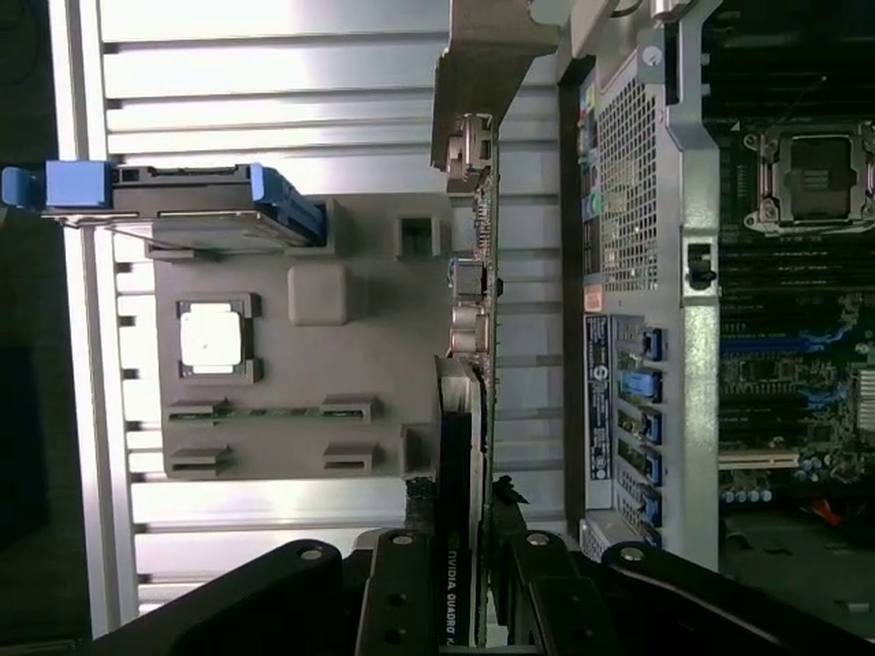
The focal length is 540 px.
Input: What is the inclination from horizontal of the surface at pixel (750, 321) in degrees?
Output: 1°
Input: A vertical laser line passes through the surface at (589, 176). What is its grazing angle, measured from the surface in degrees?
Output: 4°
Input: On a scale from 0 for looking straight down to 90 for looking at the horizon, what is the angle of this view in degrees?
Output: 2°
